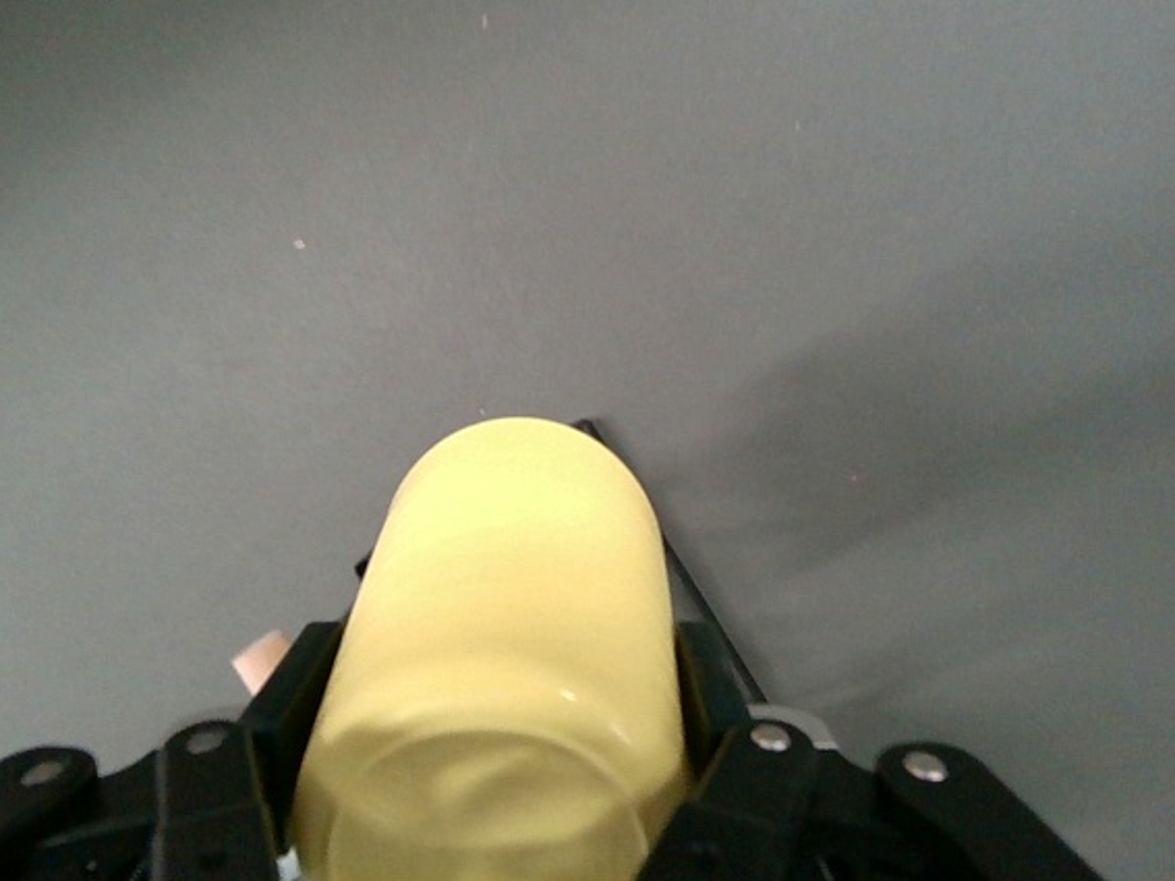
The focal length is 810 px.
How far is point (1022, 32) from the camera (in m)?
0.303
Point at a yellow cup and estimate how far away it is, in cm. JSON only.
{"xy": [496, 741], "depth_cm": 11.2}
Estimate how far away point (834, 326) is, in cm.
33.1
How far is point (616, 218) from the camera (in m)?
0.340
